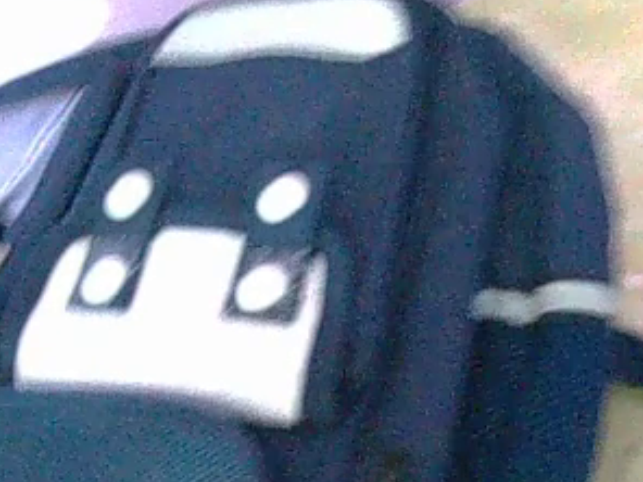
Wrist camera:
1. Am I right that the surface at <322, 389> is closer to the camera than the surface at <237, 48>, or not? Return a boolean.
true
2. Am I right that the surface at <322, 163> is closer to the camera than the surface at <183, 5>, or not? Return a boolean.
true
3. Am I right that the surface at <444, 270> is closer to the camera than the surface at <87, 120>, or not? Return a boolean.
true
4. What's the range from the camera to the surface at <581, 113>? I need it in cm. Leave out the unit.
31.9
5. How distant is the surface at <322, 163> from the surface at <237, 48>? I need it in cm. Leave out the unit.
8.3
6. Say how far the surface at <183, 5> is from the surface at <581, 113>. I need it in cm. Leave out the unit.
30.2
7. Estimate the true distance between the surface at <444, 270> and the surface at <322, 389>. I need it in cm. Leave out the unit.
5.9
